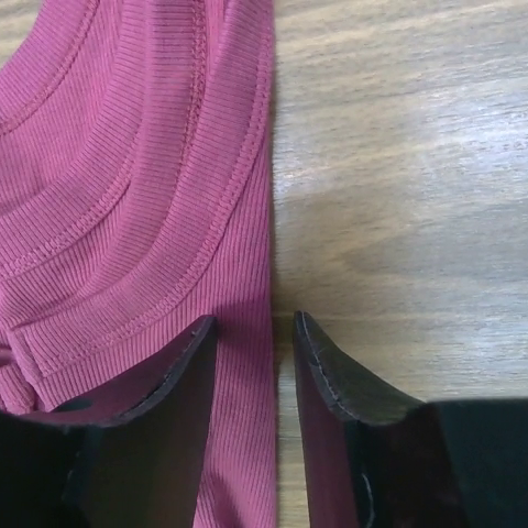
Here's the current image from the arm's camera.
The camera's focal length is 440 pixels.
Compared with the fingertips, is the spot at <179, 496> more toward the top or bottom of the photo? The spot at <179, 496> is closer to the bottom edge than the fingertips.
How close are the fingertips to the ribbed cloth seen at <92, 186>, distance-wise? Straight-line range from the fingertips to the ribbed cloth seen at <92, 186>: 75 mm.
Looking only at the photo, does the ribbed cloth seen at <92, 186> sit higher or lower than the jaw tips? The ribbed cloth seen at <92, 186> is higher in the photo.
